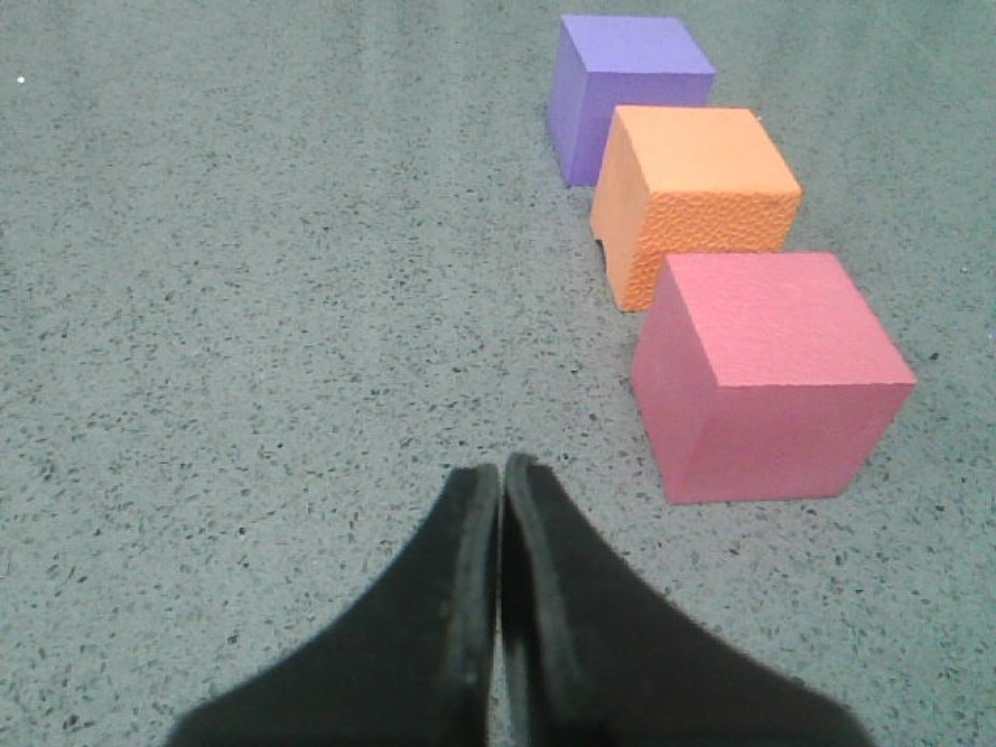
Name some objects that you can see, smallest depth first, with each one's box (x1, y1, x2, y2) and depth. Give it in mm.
pink cube: [633, 254, 915, 503], 213 mm
orange cube: [590, 106, 801, 311], 280 mm
purple cube: [548, 16, 716, 185], 345 mm

